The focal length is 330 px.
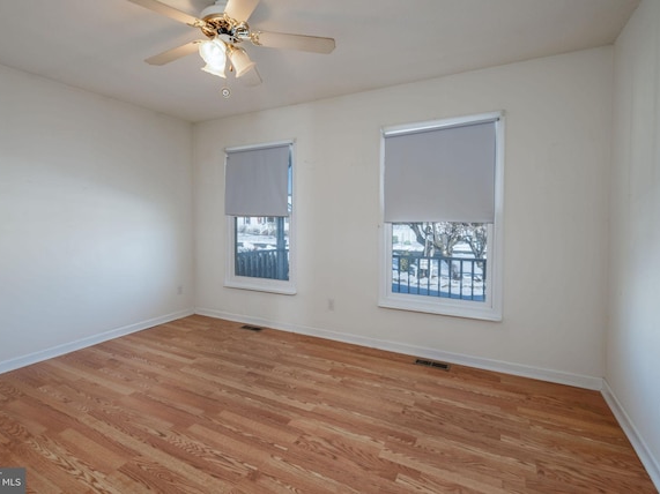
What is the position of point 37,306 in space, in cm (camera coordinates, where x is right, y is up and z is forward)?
(-266, -54, 291)

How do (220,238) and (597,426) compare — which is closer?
(597,426)

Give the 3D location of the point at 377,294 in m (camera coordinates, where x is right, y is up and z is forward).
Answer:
(0.47, -0.48, 3.37)

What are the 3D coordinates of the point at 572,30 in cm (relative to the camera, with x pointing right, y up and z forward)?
(162, 145, 231)

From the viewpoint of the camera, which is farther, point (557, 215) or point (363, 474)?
point (557, 215)

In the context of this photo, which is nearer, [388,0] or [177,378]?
[388,0]

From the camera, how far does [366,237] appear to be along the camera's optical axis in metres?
3.40

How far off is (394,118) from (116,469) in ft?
10.9

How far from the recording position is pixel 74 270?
10.4ft

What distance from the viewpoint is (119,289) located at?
3599 mm

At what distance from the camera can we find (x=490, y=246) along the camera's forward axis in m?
2.95

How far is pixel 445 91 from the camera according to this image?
119 inches

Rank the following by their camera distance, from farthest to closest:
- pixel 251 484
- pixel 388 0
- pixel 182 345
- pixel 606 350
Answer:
1. pixel 182 345
2. pixel 606 350
3. pixel 388 0
4. pixel 251 484

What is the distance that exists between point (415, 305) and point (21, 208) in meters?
3.63

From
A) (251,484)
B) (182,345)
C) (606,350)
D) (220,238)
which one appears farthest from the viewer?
(220,238)

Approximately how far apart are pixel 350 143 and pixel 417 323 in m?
1.91

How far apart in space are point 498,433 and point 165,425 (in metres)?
2.05

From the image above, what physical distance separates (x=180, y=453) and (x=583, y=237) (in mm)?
3110

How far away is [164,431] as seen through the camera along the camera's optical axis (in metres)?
1.99

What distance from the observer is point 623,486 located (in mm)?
1674

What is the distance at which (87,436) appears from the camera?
74.8 inches

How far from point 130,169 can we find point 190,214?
37.9 inches

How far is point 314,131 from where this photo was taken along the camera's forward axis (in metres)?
3.59
